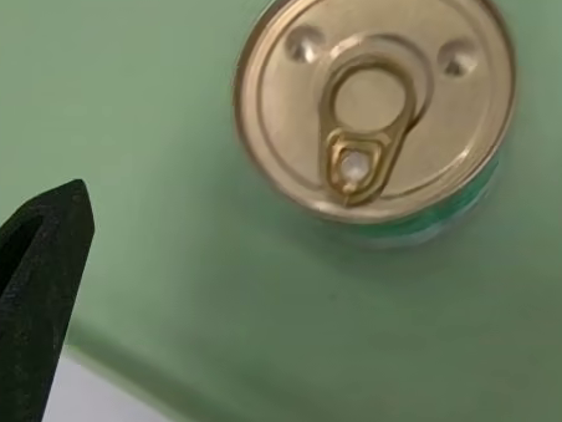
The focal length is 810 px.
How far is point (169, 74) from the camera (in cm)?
23.8
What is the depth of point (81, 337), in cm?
22.4
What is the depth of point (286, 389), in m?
0.209
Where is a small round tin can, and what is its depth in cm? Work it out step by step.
Pixel: (372, 96)
Edges: (254, 28), (497, 150)
Size in the image = √((497 − 254)² + (150 − 28)²) = 272 px
Actual size ≈ 6.5 cm
Distance = focal length × actual size ÷ size in the image = 810 × 6.5 ÷ 272 = 19.4 cm
